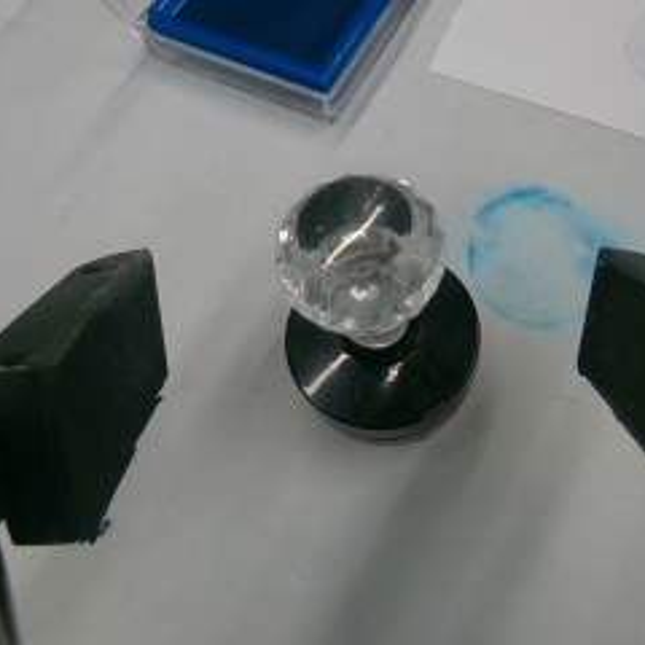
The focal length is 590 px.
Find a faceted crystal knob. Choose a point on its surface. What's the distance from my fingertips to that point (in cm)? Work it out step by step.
Where the fingertips would meet: pixel (370, 297), depth ≈ 10.8 cm
Faceted crystal knob: pixel (361, 235), depth ≈ 11.4 cm
Forward = object depth − fingertip depth = 11.4 − 10.8 = 0.6 cm
Right of the fingertips ≈ -0.1 cm
Down from the fingertips ≈ -1.3 cm
Straight-line distance = √(forward² + right² + down²) = √(0.6² + (-0.1)² + (-1.3)²) = 1.4 cm
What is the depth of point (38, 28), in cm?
25.1
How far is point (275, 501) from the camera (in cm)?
16.7
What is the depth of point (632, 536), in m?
0.153
